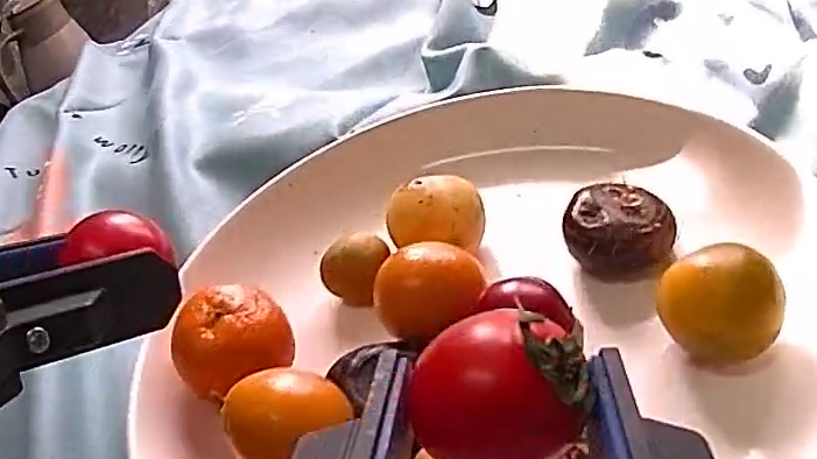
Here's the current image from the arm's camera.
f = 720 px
1. If the dark brown fruit @ (620, 232) were exchanged with the white kettle, would the dark brown fruit @ (620, 232) have to travel leftward in the camera's view?
Yes
2. After turning this image a quarter turn counterclockwise, is the white kettle below or above the dark brown fruit @ (620, 232)?
Below
3. If the camera pans left, does the plate @ (782, 421) leave the frame later or earlier than whatever is at the centre right now?
Earlier
